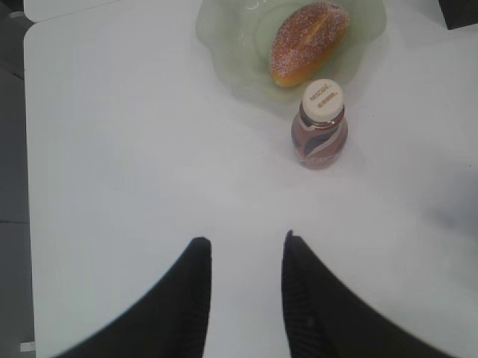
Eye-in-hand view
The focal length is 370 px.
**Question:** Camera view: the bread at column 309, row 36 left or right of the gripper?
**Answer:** Looks like right.

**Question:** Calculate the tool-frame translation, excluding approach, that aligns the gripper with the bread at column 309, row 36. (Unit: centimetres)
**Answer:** Move the gripper 7.3 centimetres to the right and 6.0 centimetres up.

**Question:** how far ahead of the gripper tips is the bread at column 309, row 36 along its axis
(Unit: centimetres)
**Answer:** About 33.2 centimetres.

